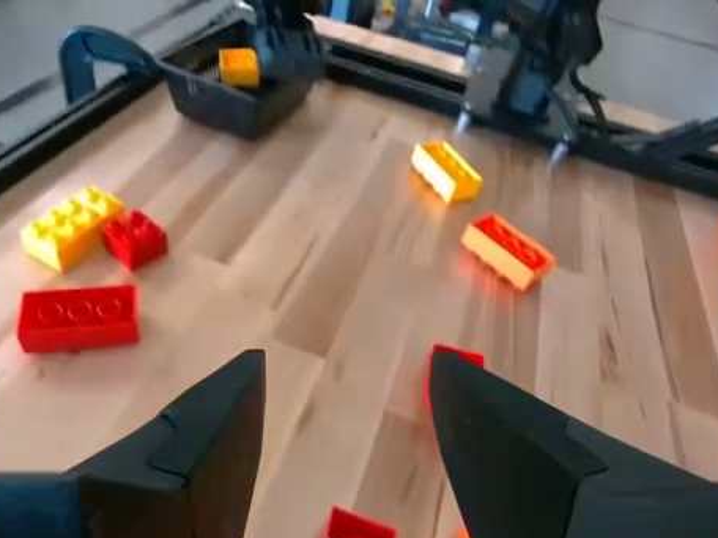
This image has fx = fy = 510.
[request] From where this photo was taken, how far away is the orange block at 493,241?
[reply] The orange block at 493,241 has a depth from the camera of 39.9 centimetres.
[request] how big is the orange block at 493,241 lengthwise
[reply] Taking its longest dimension, the orange block at 493,241 measures about 6.9 centimetres.
